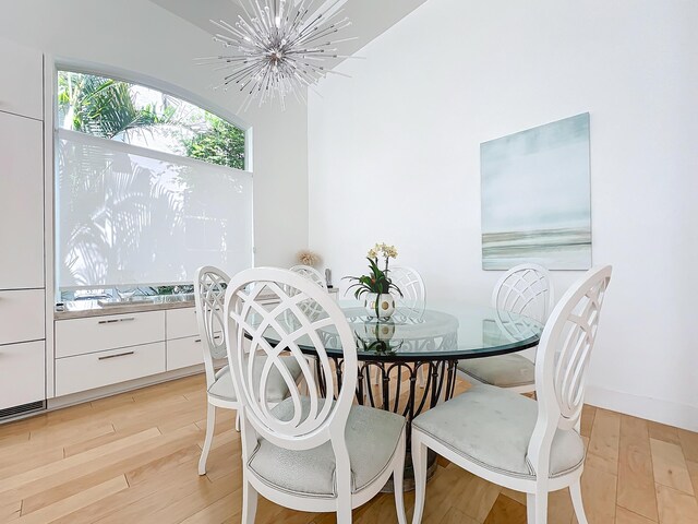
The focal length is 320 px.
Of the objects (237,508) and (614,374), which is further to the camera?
(614,374)

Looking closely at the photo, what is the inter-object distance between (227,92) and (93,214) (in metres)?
1.89

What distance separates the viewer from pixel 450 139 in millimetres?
2881

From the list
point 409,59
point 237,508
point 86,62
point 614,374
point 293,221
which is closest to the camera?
point 237,508

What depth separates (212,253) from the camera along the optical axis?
3389 mm

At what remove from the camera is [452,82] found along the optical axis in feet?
9.39

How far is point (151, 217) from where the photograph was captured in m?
2.93

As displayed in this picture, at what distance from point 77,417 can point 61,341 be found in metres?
0.51

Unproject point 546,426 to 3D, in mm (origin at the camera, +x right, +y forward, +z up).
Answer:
(547, 877, -453)

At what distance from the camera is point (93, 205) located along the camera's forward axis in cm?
261

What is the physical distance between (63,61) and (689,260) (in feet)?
14.9

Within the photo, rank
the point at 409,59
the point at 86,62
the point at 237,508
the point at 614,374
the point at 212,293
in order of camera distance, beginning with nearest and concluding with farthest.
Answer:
the point at 237,508 → the point at 212,293 → the point at 614,374 → the point at 86,62 → the point at 409,59

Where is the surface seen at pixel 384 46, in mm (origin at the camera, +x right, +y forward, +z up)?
(384, 3438, 2331)

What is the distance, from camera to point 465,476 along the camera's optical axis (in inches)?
57.3

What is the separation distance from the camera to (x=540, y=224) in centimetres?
232

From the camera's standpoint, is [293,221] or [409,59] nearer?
[409,59]

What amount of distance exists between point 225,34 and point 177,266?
8.48 feet

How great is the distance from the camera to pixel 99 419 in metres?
2.04

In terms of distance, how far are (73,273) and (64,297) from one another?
0.70 ft

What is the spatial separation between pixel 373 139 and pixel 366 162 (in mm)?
256

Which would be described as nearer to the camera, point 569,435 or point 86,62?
point 569,435

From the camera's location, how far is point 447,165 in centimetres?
291

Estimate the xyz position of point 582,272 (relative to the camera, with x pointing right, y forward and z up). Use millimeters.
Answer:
(1587, 2154, -70)
